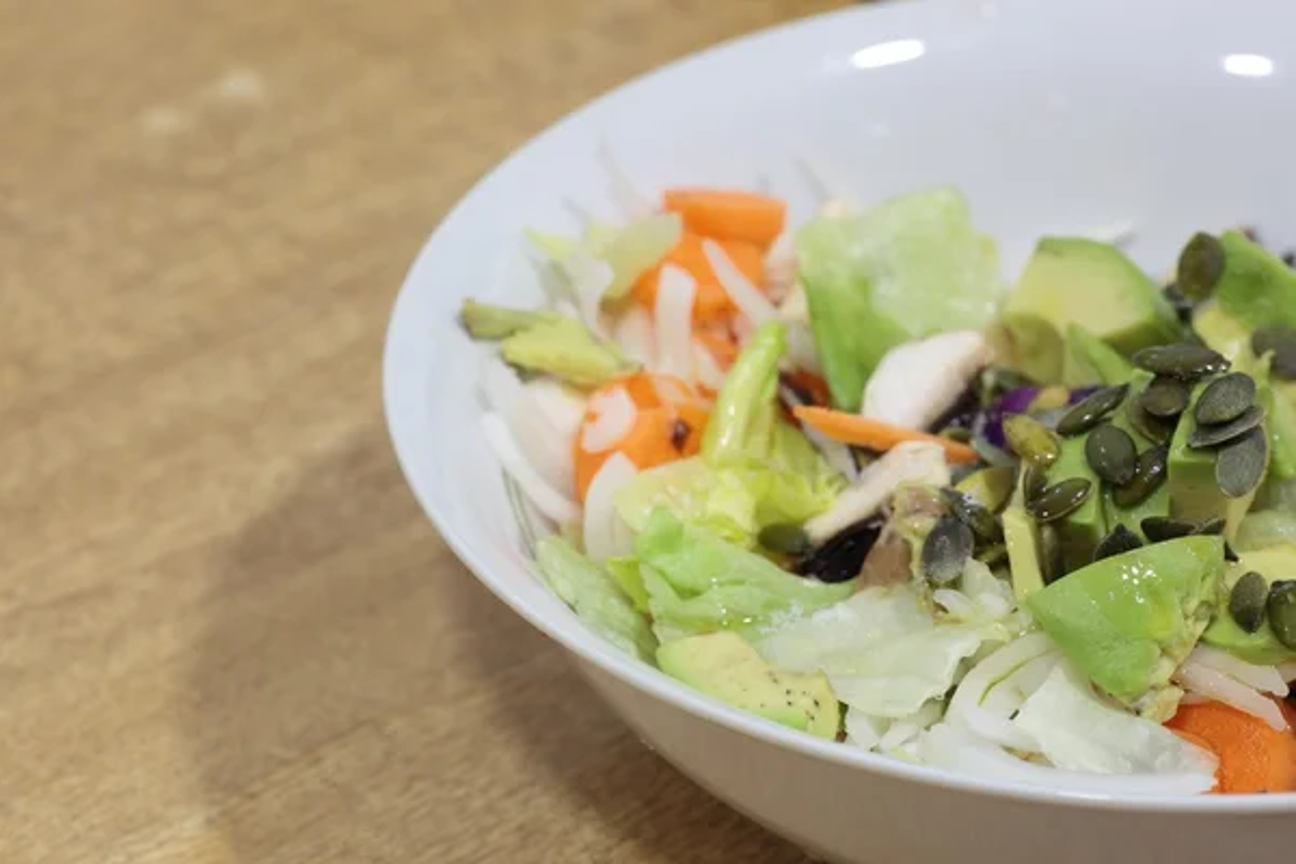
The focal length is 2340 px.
**Question:** Please compute the straight-line distance between the pumpkin seed at pixel (1180,361) and the lettuce leaf at pixel (893,281). Roughly is fine. Spell it out.
**Answer:** Sixty-eight millimetres

**Question:** What's the depth of the shredded carrot at pixel (875,433) in this frame? Roughly is fine. Spell it out.
**Answer:** Three hundred seventy-two millimetres

**Question:** Compute the depth of the avocado slice at pixel (1135,612) in camera coordinates. Roughly is fine. Spell it out.
**Answer:** Three hundred sixteen millimetres

**Question:** depth check: the lettuce leaf at pixel (893,281) vs pixel (690,579), which is farther
**Answer:** The lettuce leaf at pixel (893,281)

**Question:** What is the true 3D distance from the avocado slice at pixel (1135,612) to pixel (1234,590)? Roughly is fine. Spell it out.
**Answer:** Eighteen millimetres

**Question:** The pumpkin seed at pixel (1180,361) — depth? Roughly is fine. Spell it out.
**Answer:** Three hundred forty-nine millimetres

**Question:** Can you see whether the white onion slice at pixel (675,320) or pixel (1234,590) is farther from the camera?
**Answer:** The white onion slice at pixel (675,320)

